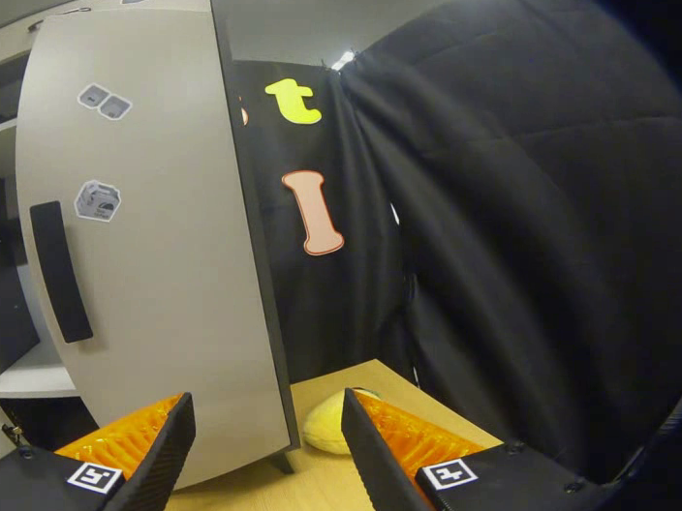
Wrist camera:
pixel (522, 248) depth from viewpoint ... 754 millimetres
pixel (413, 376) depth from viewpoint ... 1187 millimetres
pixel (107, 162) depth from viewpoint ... 238 millimetres
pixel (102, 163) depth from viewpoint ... 234 millimetres
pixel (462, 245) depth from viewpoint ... 927 millimetres
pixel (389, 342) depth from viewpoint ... 1146 millimetres
